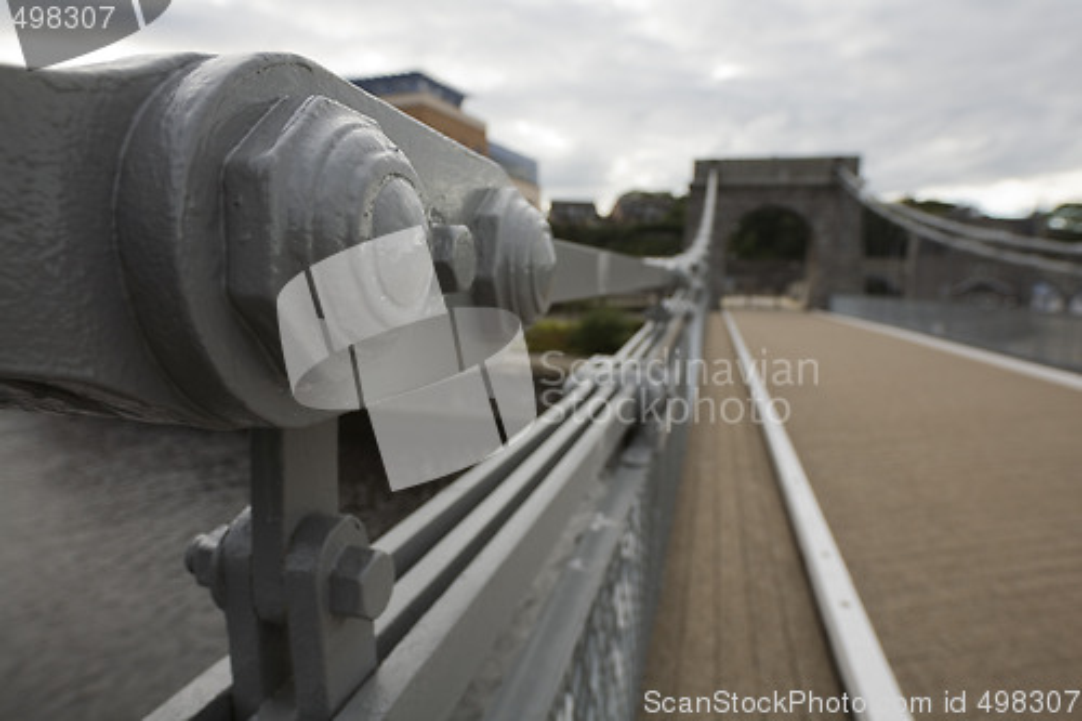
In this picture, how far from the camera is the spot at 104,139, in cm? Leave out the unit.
54.4
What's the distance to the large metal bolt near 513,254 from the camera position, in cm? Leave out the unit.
89.8
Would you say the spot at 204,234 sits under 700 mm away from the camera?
Yes.
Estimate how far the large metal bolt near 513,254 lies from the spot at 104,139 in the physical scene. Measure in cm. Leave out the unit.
44.3
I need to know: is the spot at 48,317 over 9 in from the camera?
Yes.
